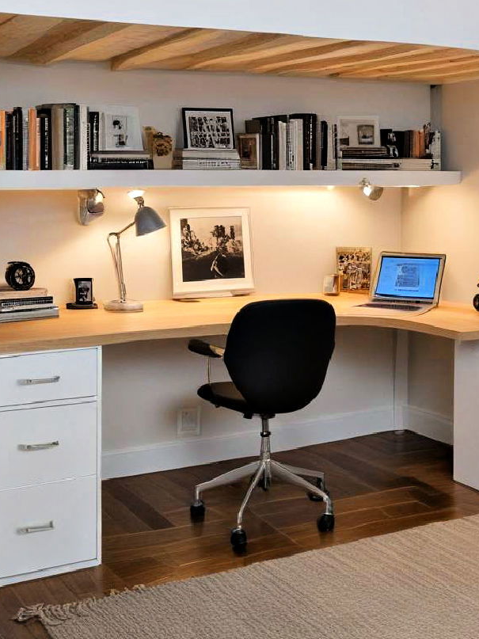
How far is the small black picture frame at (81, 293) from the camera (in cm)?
393.4
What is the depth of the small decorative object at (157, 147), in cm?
396.9
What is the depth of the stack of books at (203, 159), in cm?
397.9
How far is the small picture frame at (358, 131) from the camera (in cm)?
461.3
